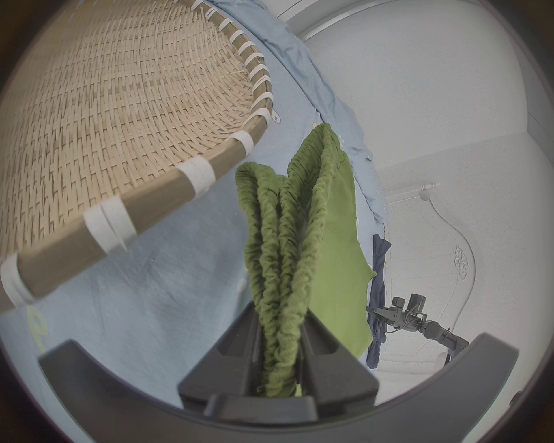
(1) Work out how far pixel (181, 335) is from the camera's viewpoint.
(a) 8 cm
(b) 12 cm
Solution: (a) 8 cm
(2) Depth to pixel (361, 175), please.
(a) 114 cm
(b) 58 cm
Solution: (b) 58 cm
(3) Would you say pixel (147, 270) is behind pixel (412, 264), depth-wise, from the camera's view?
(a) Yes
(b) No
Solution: (b) No
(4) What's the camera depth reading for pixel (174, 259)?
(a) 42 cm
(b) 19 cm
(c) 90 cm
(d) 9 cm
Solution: (d) 9 cm
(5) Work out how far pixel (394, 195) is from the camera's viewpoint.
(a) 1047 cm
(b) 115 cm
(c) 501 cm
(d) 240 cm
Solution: (b) 115 cm
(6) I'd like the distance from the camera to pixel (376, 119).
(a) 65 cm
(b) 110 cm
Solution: (b) 110 cm
